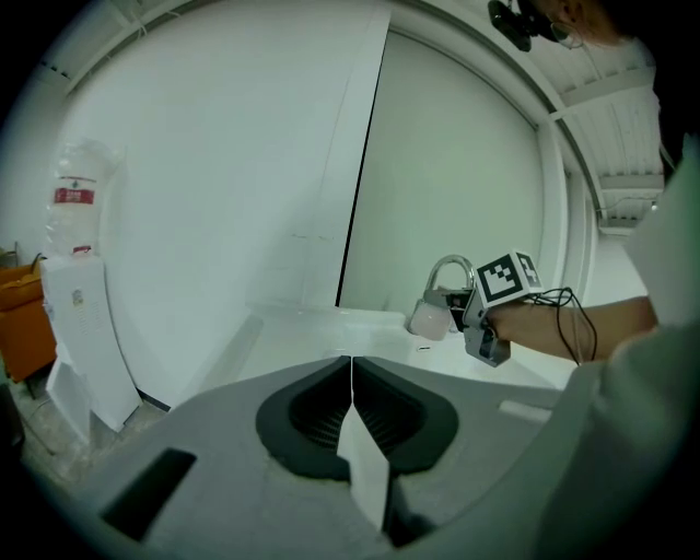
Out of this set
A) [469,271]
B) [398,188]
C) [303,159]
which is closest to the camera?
[469,271]

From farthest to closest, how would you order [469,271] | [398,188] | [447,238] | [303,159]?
[447,238] > [398,188] > [303,159] > [469,271]

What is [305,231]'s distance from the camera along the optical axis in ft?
1.428

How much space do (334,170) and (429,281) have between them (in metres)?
0.427

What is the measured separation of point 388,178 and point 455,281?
0.579m

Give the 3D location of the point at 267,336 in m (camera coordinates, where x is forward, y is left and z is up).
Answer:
(0.365, 0.203, -0.142)

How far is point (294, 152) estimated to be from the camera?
0.386 metres

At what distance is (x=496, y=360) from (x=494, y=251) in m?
0.895

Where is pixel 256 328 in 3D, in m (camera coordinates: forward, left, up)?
(0.376, 0.240, -0.129)

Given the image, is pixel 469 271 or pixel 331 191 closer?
pixel 469 271

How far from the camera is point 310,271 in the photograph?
1.505 ft

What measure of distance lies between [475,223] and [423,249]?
359mm

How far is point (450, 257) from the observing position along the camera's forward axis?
41.0 centimetres

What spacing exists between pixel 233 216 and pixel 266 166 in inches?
6.56

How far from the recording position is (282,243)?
431mm

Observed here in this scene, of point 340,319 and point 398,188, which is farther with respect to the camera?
point 398,188

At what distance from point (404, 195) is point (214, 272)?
737 mm

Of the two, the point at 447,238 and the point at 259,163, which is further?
the point at 447,238

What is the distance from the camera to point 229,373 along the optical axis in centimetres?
23.2

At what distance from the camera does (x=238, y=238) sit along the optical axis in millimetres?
408

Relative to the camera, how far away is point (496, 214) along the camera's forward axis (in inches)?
28.77

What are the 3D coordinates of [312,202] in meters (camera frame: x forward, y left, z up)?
(0.423, 0.106, 0.206)

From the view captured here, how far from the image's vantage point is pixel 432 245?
2.254 feet
